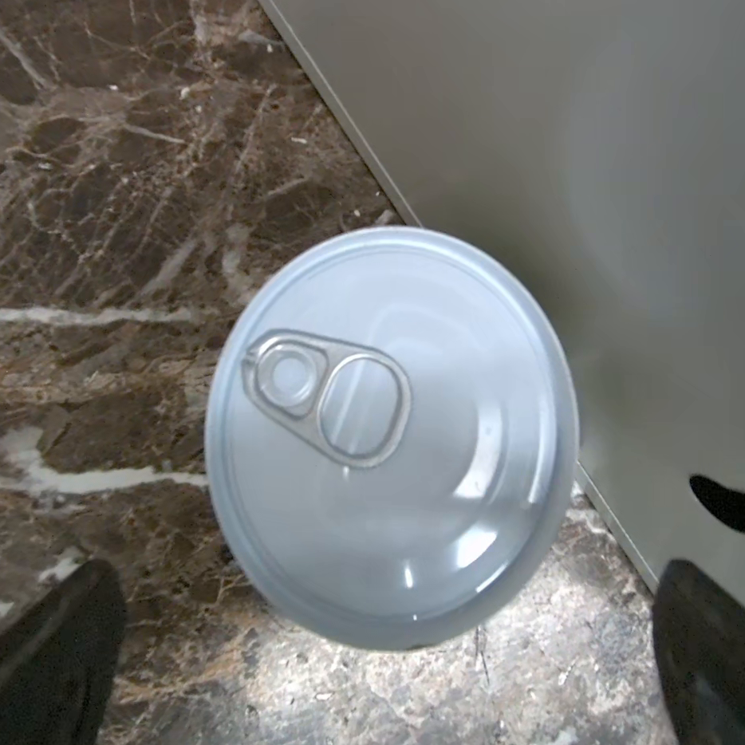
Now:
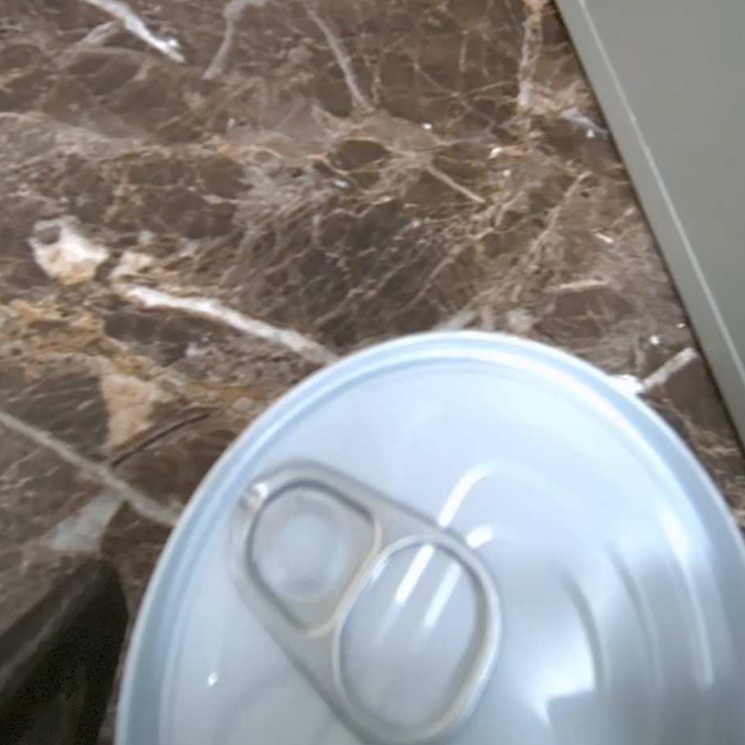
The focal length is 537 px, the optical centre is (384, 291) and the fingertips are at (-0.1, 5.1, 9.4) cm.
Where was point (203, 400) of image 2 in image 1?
out of view
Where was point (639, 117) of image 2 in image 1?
[292, 26]
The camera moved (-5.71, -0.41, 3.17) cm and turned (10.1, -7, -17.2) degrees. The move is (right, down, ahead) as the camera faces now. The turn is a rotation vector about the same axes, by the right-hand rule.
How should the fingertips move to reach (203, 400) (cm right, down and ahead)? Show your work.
Match in image 1: out of view, so can't triangulate
Depth ≈ 12.0 cm
Right of the camera = (x − centre x) × depth / focal length = (203 − 384) × 12.0 / 537 = -4.0 cm
Down from the camera = (y − centre y) × depth / focal length = (400 − 291) × 12.0 / 537 = 2.4 cm
From the fingertips = (right, down, depth) − fingertips = (-4.0, 2.4, 12.0) − (-0.1, 5.1, 9.4) = (-3.9, -2.7, 2.6) cm
Between the fingers? no
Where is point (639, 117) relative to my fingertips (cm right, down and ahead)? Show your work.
Match in image 1: (292, 26)
Lens distortion: small
Without the rotation = (292, 26) rotated by (-10.1, 7, 17.2) degrees = (424, 131)
Disparity in x = 424 − 639 = -215 px
Pixels from centre = 424 − 384 = 40 px
Depth = (focal length × move right − pixels from centre × move ahead) / disparity = (537 × (-5.71) − 40 × 3.17) / (-215) = (-3066.27 − 126.8) / (-215) = -3193.07 / (-215) = 14.9 cm
Right of the camera ≈ 7.1 cm
Down from the camera ≈ -4.5 cm
From the fingertips = (right, down, depth) − fingertips = (7.1, -4.5, 14.9) − (-0.1, 5.1, 9.4) = (7.2, -9.6, 5.5) cm
Between the fingers? no
